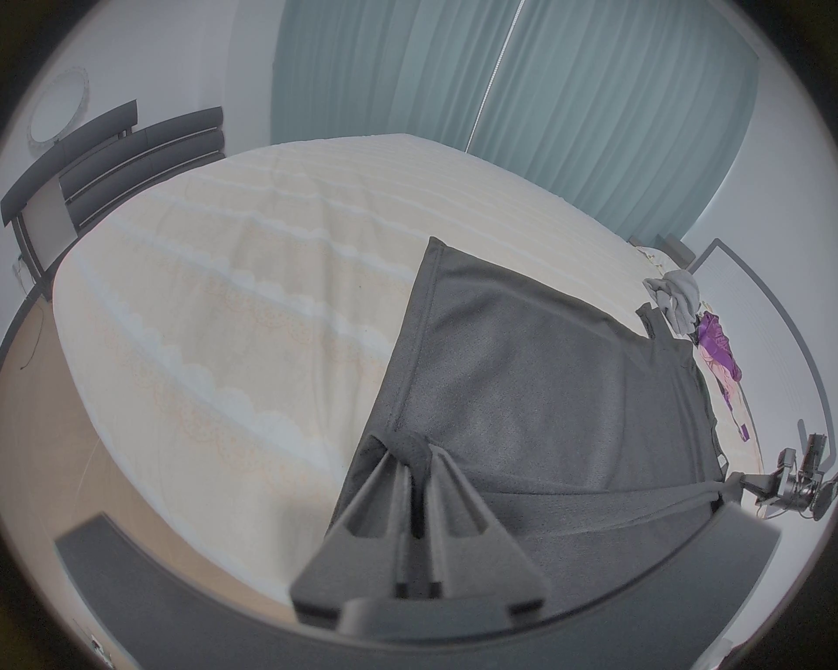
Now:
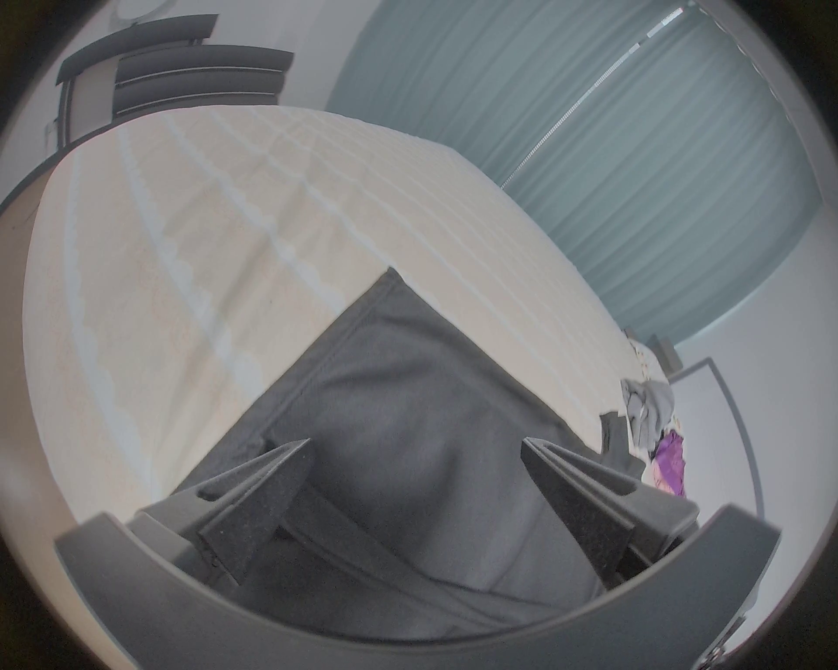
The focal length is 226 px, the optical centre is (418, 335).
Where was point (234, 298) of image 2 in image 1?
[330, 292]
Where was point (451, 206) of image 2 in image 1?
[439, 181]
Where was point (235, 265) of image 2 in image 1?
[315, 270]
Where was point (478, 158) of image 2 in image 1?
[431, 133]
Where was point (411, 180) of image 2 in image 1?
[397, 171]
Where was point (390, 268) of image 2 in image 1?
[432, 238]
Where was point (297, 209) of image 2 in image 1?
[333, 219]
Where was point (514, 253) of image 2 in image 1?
[508, 201]
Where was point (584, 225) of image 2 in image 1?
[554, 157]
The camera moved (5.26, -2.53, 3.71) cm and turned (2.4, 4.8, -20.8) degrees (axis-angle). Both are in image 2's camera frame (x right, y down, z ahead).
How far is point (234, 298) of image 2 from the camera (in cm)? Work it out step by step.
Match in image 1: (330, 292)
Lens distortion: too large to triangulate
Depth ≈ 11.7 cm
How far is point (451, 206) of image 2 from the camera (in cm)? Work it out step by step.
Match in image 1: (439, 181)
Lens distortion: too large to triangulate
Depth ≈ 38.6 cm
